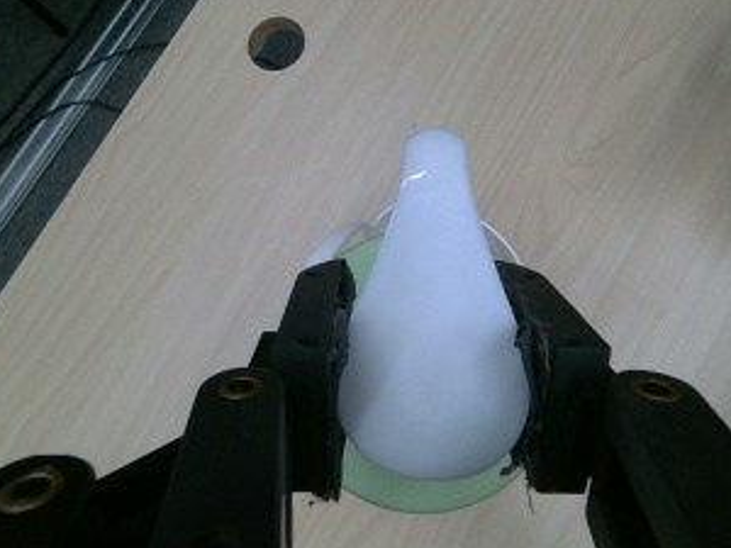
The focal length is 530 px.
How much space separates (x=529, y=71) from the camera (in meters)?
0.415

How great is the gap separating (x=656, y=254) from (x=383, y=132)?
0.224 m

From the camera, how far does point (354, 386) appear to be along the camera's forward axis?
0.090 m

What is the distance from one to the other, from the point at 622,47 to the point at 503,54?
0.092 meters

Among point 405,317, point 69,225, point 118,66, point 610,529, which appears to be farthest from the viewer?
point 118,66

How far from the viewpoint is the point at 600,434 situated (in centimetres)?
7.7

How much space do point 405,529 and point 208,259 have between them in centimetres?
25.2

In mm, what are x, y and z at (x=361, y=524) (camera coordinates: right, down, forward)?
(-2, 180, 377)

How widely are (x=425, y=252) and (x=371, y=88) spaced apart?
0.361 metres

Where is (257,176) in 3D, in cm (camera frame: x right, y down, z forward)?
(-8.7, -7.9, 42.9)

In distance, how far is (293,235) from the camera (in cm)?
41.7

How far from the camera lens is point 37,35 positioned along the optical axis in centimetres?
122.7

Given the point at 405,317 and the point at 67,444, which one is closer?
the point at 405,317

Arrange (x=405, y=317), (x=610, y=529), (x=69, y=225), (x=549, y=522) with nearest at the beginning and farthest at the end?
(x=610, y=529) → (x=405, y=317) → (x=549, y=522) → (x=69, y=225)

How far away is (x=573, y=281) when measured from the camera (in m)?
0.385

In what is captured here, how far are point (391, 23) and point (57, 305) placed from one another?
0.359 meters

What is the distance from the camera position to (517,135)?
40.8 cm

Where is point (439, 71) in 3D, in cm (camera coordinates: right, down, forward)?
(6.0, -16.2, 42.4)

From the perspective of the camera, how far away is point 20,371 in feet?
1.404

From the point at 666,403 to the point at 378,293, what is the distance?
0.159ft

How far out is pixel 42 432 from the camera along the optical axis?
1.372ft

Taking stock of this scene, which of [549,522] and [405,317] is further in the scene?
[549,522]

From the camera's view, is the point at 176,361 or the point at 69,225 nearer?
the point at 176,361
